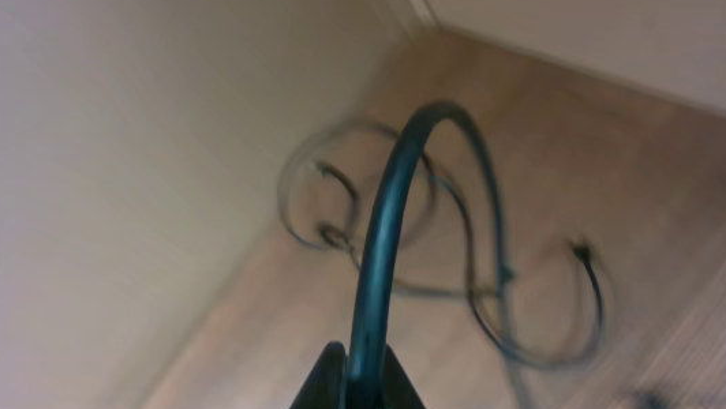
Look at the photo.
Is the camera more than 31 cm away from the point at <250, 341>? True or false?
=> True.
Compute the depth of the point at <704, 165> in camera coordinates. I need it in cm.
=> About 45 cm.
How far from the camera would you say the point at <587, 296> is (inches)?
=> About 18 in.
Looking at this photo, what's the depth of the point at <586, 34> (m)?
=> About 0.48 m.
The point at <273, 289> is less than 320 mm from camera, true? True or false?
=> False.
